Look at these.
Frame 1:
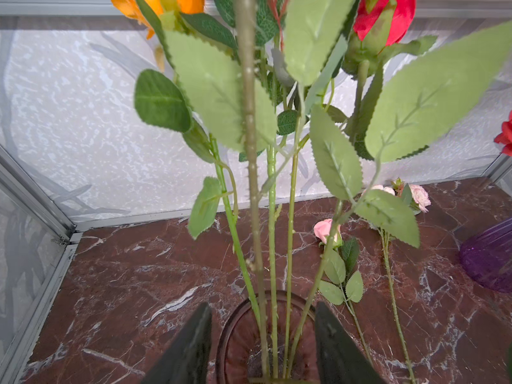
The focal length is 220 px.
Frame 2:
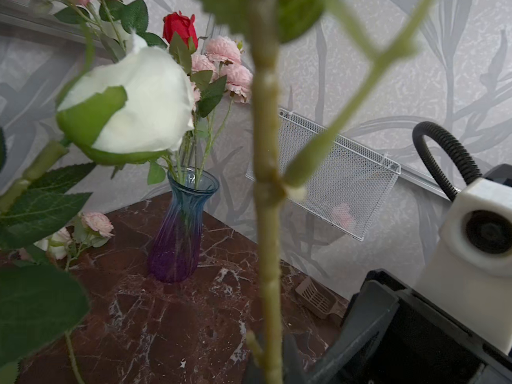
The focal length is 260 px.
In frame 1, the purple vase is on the right.
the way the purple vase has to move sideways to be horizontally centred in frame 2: right.
